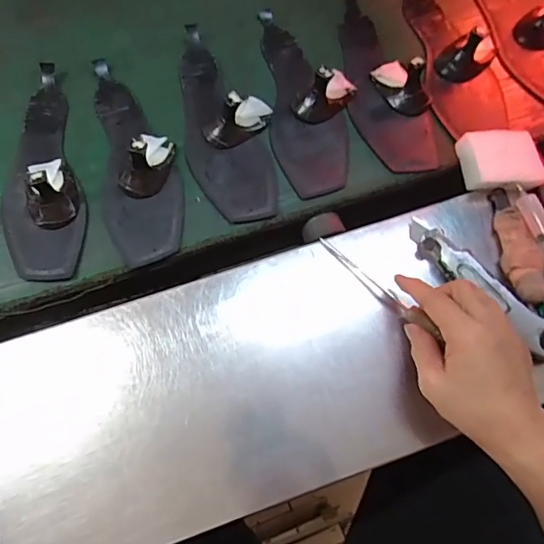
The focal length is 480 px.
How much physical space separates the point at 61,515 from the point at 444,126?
0.527 meters

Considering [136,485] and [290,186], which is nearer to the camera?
[136,485]

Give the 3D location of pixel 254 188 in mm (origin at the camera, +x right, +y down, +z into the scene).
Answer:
(-18, -88, 503)

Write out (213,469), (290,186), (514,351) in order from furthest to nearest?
(290,186), (213,469), (514,351)

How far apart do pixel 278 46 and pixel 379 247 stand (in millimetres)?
283

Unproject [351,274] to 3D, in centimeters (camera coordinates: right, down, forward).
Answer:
(7.5, 0.1, 46.3)

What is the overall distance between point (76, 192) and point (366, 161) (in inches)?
12.23

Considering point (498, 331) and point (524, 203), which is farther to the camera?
point (524, 203)

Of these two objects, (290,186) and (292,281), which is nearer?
(292,281)

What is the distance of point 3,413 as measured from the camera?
1.324 feet

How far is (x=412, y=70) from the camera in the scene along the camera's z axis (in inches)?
20.59

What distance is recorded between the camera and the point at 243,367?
1.410 feet

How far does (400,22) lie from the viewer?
0.597 meters

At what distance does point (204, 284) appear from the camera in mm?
451

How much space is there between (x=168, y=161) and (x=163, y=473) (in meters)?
0.299

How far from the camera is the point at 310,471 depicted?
40.9 cm

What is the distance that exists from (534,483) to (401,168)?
12.11 inches

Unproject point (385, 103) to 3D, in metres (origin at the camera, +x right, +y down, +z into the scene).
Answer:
(0.130, -0.194, 0.551)

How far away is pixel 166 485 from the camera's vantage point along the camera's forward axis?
0.394 meters

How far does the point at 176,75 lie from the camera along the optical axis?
551mm

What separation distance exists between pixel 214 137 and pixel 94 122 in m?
0.138

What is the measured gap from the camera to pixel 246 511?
1.319 ft

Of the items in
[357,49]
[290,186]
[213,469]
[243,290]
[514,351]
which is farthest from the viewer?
[357,49]
